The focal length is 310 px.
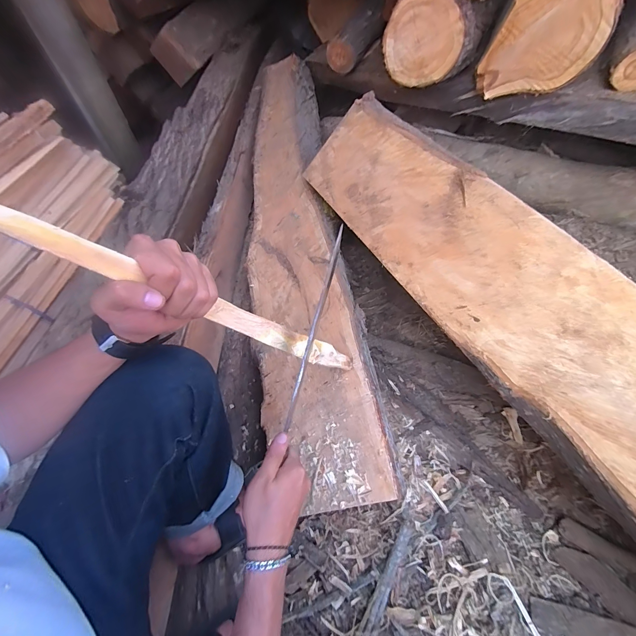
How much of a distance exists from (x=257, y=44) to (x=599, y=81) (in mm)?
1525

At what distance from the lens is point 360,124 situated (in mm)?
849

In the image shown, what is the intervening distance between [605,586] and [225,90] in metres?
1.922

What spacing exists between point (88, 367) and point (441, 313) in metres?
0.618

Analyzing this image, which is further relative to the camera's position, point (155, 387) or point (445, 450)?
point (445, 450)

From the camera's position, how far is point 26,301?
80.8 cm

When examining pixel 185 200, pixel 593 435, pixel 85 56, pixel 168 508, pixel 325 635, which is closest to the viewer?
pixel 168 508

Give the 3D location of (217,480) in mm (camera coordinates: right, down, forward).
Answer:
(-164, 264, 511)

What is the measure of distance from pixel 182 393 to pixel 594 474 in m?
0.659

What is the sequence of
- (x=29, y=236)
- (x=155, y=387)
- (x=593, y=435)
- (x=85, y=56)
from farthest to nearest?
(x=85, y=56) → (x=593, y=435) → (x=155, y=387) → (x=29, y=236)

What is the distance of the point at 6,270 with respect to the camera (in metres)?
0.786

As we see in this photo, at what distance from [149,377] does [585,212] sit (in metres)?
1.280

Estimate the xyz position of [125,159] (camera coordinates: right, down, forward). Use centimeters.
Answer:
(-87.3, -72.0, 142.9)

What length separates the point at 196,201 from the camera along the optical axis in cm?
107.0

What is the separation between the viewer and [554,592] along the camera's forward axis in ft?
2.085

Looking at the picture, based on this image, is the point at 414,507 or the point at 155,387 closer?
the point at 155,387

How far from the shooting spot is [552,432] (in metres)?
0.561

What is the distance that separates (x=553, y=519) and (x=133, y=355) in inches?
35.32

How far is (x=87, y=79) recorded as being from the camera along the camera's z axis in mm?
1181

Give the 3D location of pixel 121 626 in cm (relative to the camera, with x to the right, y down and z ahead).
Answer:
(-22.8, 35.7, 36.5)

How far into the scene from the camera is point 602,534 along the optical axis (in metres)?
0.681

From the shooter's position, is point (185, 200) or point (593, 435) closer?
point (593, 435)

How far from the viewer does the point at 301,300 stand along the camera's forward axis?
2.704 ft
